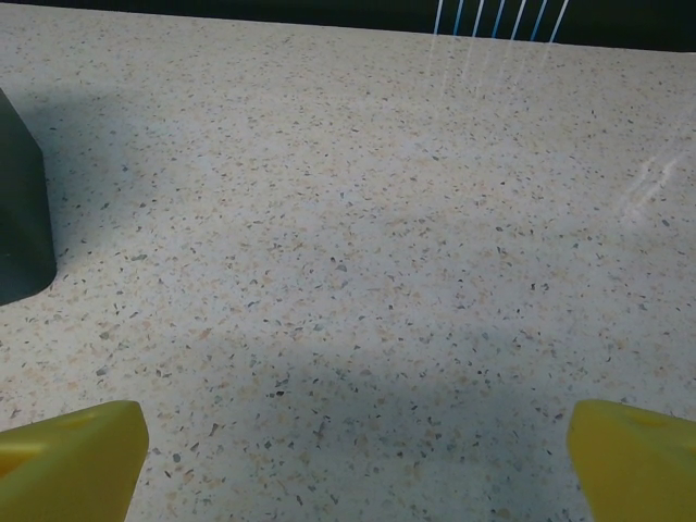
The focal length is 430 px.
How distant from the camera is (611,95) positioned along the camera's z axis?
0.33 metres

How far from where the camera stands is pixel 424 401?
0.17 meters

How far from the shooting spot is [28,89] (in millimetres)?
304

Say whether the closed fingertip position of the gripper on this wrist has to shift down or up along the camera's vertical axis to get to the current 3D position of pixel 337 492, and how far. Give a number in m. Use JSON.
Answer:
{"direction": "down", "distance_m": 0.046}

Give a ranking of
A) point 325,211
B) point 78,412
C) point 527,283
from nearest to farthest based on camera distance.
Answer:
point 78,412 → point 527,283 → point 325,211

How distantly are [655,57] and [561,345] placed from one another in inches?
13.21

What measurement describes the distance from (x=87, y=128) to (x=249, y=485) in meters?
0.25

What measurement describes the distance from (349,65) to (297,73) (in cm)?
4.4

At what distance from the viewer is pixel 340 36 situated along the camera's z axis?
37.5 centimetres

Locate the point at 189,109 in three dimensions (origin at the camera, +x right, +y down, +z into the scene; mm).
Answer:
(-112, -109, 296)

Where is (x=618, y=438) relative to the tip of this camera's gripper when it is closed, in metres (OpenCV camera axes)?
(0.048, -0.003, -0.016)

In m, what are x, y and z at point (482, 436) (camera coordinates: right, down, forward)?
(0.051, 0.066, 0.163)

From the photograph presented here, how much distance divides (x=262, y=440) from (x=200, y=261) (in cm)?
9.5

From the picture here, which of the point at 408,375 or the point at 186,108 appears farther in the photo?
the point at 186,108

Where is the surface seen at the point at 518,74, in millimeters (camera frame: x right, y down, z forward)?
(137, -155, 344)

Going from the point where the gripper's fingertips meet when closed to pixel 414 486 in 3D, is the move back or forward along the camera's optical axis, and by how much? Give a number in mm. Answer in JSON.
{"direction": "forward", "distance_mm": 59}

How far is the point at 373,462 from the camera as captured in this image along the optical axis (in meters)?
0.16

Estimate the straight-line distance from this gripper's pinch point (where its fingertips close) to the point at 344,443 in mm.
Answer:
75

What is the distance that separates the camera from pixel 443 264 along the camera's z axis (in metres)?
0.22

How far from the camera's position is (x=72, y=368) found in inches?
6.87

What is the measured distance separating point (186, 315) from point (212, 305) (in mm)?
12

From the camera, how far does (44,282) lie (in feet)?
0.65

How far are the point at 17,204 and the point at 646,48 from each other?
517mm

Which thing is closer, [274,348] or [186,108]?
[274,348]

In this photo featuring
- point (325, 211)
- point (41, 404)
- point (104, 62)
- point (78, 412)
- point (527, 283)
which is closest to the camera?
point (78, 412)

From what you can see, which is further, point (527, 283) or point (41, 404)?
point (527, 283)

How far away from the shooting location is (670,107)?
321mm
